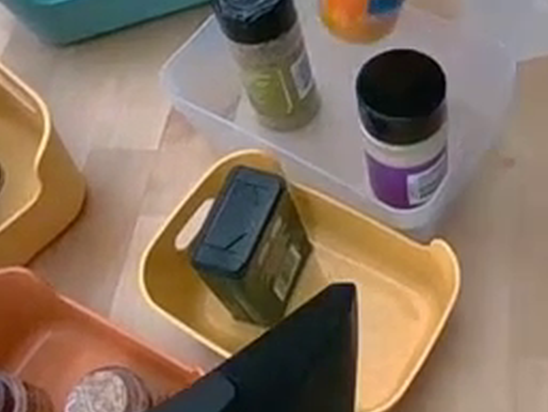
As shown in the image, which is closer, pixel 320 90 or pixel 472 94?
pixel 472 94

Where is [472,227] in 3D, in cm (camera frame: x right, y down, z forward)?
(12.1, 1.3, 40.8)

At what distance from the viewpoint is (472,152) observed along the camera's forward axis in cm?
40.0

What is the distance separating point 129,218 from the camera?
0.46 metres

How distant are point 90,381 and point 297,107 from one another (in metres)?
0.20

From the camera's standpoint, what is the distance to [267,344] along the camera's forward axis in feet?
0.27

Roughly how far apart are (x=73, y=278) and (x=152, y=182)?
7.7 centimetres

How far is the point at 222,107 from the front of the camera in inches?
19.17

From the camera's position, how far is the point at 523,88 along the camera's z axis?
447mm

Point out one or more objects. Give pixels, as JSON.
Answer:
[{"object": "clear tray", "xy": [448, 173]}]

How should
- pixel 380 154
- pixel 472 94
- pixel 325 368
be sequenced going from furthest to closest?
pixel 472 94 → pixel 380 154 → pixel 325 368

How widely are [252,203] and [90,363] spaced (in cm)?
14.4

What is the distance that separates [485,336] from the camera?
0.38 m

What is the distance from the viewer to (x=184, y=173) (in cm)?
47.0

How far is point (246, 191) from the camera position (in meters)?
0.35

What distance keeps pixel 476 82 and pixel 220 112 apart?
6.88 inches

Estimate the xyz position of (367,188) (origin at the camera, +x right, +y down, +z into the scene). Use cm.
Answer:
(6.0, -1.1, 43.5)

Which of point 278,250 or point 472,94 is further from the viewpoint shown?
point 472,94
